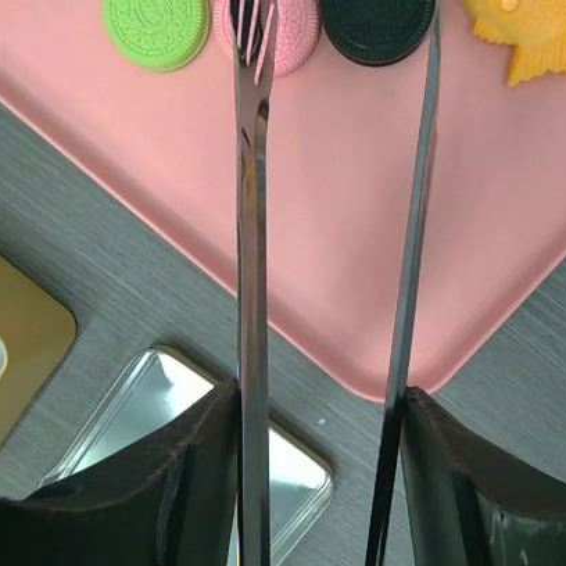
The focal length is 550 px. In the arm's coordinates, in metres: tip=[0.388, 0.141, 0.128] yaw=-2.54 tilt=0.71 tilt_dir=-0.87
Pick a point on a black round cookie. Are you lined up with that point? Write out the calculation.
Black round cookie: at (375, 33)
Going straight down, the gripper lands at: (344, 332)
Gap right in the picture: about 0.011 m
Gap up in the picture: about 0.124 m
Picture right, in the arm's axes = (cos(yaw), sin(yaw)) = (cos(-2.54), sin(-2.54)) = (-0.824, -0.566)
Picture up, in the arm's axes = (-sin(yaw), cos(yaw)) = (0.566, -0.824)
Move = gap right * picture right + gap up * picture up = 0.011 * (-0.824, -0.566) + 0.124 * (0.566, -0.824) = (0.061, -0.108) m
New position = tip + move = (0.388, 0.141) + (0.061, -0.108) = (0.449, 0.033) m
Distance to move = sqrt(0.061^2 + (-0.108)^2) = 0.124 m
Lined up (within 0.02 m)? 0.124 >= 0.02, so no
